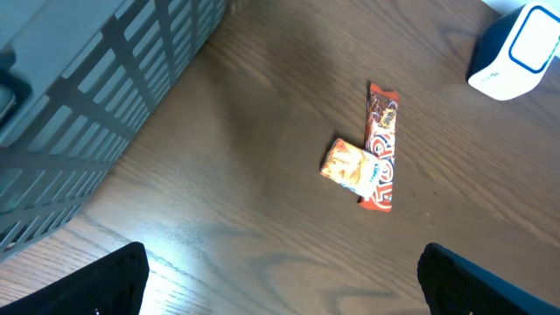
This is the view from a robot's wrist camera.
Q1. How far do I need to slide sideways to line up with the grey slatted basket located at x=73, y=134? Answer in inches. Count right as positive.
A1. -5

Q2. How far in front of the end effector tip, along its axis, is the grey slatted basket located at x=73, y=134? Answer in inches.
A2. 4

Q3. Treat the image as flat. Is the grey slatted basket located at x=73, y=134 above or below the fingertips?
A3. above

